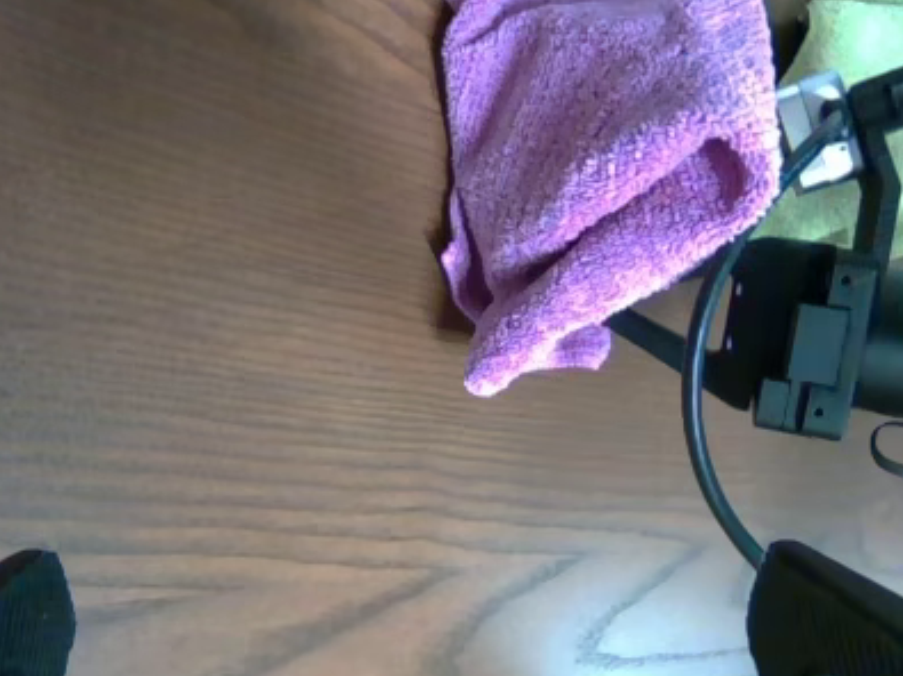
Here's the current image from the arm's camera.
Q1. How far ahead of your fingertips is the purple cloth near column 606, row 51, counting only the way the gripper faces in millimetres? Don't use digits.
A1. One hundred eighty-two millimetres

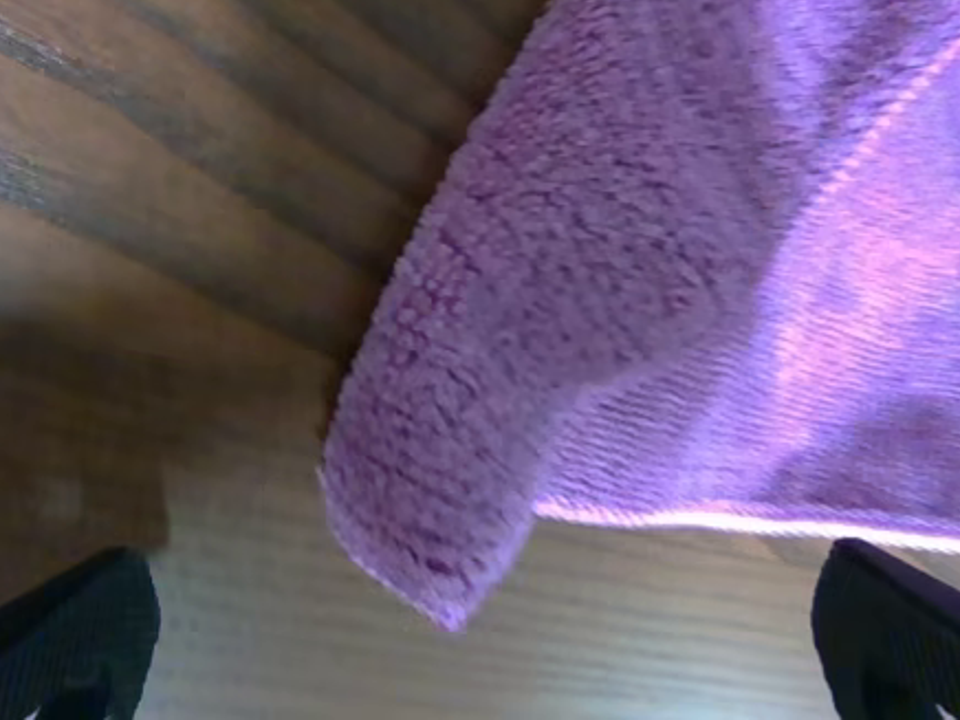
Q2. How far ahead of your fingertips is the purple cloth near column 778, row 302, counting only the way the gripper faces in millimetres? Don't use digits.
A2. Sixty-six millimetres

